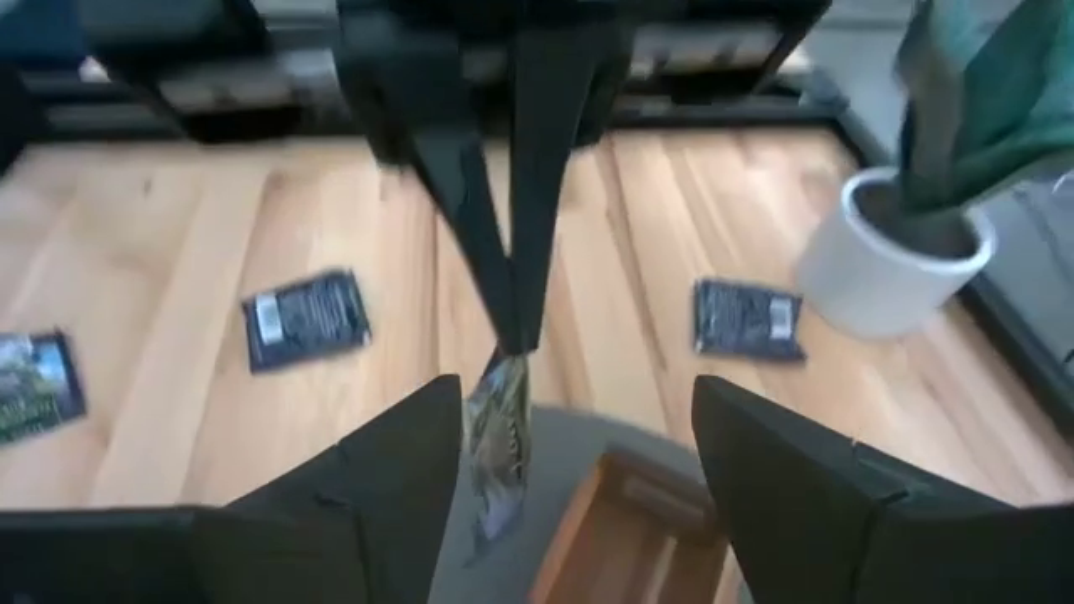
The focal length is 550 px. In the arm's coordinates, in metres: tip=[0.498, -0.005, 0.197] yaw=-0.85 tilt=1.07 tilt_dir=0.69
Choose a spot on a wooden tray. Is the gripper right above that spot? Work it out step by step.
Wooden tray: at (640, 544)
Spot straight below the gripper: (539, 589)
Gap right in the image ≈ 0.055 m
Gap up in the image ≈ 0.032 m
Image right, in the arm's axes = (cos(yaw), sin(yaw)) = (cos(-0.85), sin(-0.85)) = (0.660, -0.751)
Image up, in the arm's axes = (-sin(yaw), cos(yaw)) = (0.751, 0.660)
Move = gap right · image right + gap up · image up = 0.055 · (0.660, -0.751) + 0.032 · (0.751, 0.660) = (0.060, -0.020) m
New position = tip + move = (0.498, -0.005) + (0.060, -0.020) = (0.558, -0.025) m
Length of the move = √(0.060² + (-0.020)²) = 0.063 m
Lined up (within 0.02 m)? 0.063 ≥ 0.02, so no
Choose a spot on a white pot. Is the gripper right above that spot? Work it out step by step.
White pot: at (875, 286)
Spot straight below the gripper: (539, 589)
Gap right in the image ≈ 0.219 m
Gap up in the image ≈ 0.181 m
Image right, in the arm's axes = (cos(yaw), sin(yaw)) = (cos(-0.85), sin(-0.85)) = (0.660, -0.751)
Image up, in the arm's axes = (-sin(yaw), cos(yaw)) = (0.751, 0.660)
Move = gap right · image right + gap up · image up = 0.219 · (0.660, -0.751) + 0.181 · (0.751, 0.660) = (0.280, -0.045) m
New position = tip + move = (0.498, -0.005) + (0.280, -0.045) = (0.778, -0.050) m
Length of the move = √(0.280² + (-0.045)²) = 0.284 m
Lined up (within 0.02 m)? 0.284 ≥ 0.02, so no
